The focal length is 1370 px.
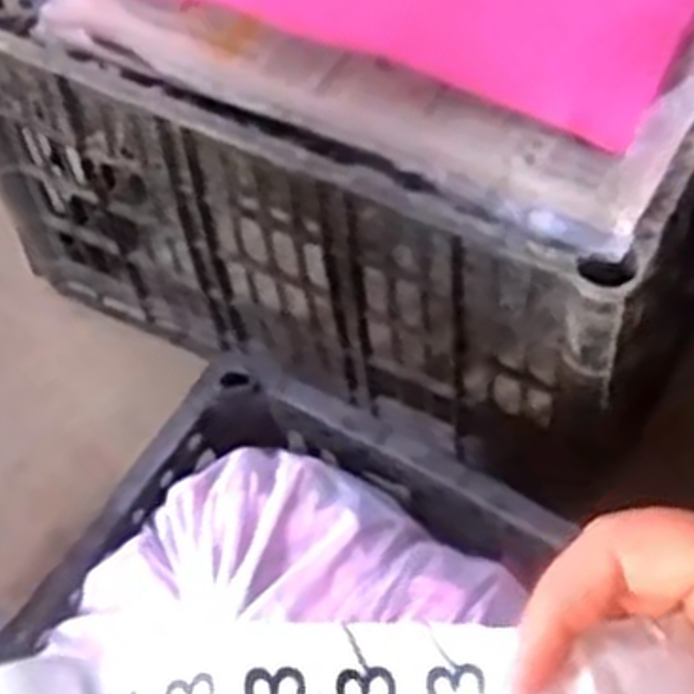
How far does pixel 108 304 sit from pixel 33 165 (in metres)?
0.149

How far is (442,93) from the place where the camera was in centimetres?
77.9

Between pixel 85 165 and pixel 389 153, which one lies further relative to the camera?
pixel 85 165

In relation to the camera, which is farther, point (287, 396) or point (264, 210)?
point (264, 210)

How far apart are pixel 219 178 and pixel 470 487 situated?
0.278 metres

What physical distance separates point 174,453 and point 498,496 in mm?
164

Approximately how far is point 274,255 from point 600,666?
0.561 m

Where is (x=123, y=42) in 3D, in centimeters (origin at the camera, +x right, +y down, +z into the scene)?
(-12.9, -17.7, 81.2)

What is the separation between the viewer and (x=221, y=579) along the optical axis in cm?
60.5

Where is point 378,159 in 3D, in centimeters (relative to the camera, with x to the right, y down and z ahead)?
(1.8, -10.3, 75.7)

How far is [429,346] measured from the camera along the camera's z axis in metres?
0.851

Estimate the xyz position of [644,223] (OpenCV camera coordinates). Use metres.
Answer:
(0.155, -0.064, 0.707)

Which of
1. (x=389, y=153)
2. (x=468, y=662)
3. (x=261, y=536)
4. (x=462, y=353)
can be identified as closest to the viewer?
(x=468, y=662)

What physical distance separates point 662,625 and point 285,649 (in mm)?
94

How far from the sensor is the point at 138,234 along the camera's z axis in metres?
0.934

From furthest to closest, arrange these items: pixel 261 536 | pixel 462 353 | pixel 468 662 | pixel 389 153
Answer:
1. pixel 462 353
2. pixel 389 153
3. pixel 261 536
4. pixel 468 662

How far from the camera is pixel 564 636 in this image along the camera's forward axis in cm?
31.7

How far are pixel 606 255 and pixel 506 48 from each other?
0.136 meters

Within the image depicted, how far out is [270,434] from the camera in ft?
2.324

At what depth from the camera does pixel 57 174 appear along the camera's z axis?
0.917m

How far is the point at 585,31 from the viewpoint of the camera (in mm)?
765

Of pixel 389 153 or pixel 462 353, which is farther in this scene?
pixel 462 353

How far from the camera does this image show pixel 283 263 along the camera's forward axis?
2.823 feet
